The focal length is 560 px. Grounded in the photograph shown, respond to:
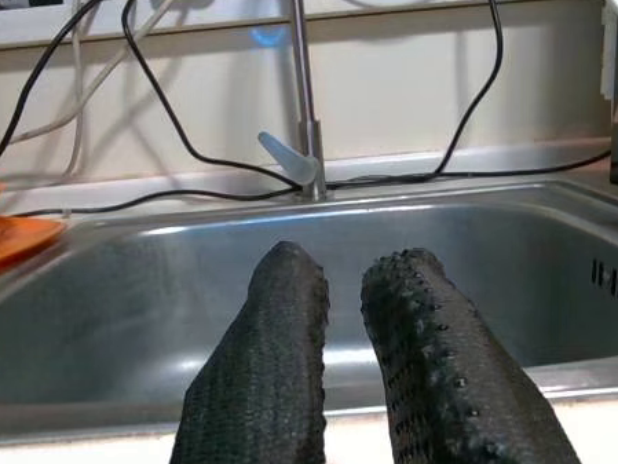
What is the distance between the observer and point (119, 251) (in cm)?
54.3

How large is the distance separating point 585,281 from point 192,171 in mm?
449

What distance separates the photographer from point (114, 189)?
26.11 inches

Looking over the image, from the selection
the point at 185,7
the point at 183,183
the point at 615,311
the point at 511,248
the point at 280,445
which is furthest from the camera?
the point at 183,183

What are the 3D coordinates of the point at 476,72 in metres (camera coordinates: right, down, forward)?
(0.192, -0.183, 0.624)

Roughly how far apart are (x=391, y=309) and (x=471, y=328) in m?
0.02

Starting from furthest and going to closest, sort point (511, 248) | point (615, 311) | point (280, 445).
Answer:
point (511, 248), point (615, 311), point (280, 445)

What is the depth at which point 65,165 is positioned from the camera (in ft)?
2.18

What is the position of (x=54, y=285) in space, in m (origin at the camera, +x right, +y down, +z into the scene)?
(-0.221, 0.047, 0.475)

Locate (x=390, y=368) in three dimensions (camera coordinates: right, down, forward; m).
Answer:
(0.012, 0.021, 0.084)

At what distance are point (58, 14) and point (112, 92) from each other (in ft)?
0.32

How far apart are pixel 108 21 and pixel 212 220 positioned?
0.25m

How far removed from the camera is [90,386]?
0.50 m

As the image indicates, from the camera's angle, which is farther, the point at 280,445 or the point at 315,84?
the point at 315,84

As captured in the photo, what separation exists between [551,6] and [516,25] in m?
0.04

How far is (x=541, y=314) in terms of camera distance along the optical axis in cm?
49.4

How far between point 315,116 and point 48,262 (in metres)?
0.33

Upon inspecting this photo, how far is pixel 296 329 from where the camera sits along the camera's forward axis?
0.236 ft

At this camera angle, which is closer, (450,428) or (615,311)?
(450,428)

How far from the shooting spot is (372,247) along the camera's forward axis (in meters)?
0.57

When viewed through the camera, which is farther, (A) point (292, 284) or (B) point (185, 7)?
(B) point (185, 7)

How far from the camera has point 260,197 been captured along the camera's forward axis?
2.106ft

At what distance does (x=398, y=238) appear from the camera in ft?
1.88
